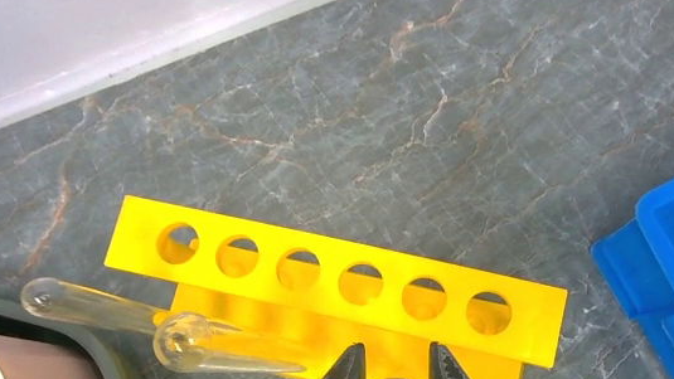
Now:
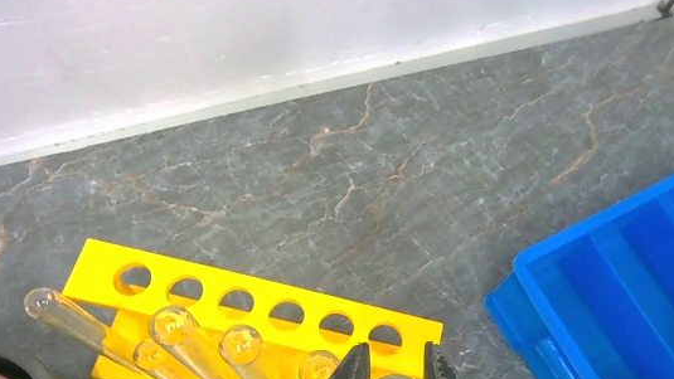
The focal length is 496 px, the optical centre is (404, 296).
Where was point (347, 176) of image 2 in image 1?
[437, 85]
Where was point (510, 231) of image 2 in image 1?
[656, 144]
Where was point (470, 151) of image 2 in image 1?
[602, 35]
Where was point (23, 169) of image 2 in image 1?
[77, 109]
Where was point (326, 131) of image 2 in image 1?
[410, 27]
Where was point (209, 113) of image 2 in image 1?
[268, 19]
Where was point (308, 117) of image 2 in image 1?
[386, 11]
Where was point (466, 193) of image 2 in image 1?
[595, 95]
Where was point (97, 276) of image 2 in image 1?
[139, 242]
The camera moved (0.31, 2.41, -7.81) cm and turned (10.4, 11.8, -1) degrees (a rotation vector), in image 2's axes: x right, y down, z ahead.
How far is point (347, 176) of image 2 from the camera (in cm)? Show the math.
Match in image 1: (437, 85)
Lens distortion: small
Corrected for the turn = (437, 85) rotated by (-10.4, -11.8, 1) degrees = (338, 184)
Shift in x = 338 − 347 = -9 px, too small to triangulate
Depth ≈ 45.4 cm
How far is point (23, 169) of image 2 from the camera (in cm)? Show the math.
Match in image 1: (77, 109)
Lens distortion: small
Corrected for the turn = (77, 109) rotated by (-10.4, -11.8, 1) degrees = (-66, 176)
Shift in x = -66 − 23 = -89 px
Pixels from centre = -66 − 404 = -470 px
Depth = (focal length × move right − pixels from centre × move ahead) / shift = (496 × 0.31 − (-470) × (-7.81)) / (-89) = (153.76 − 3670.7) / (-89) = -3516.94 / (-89) = 39.5 cm
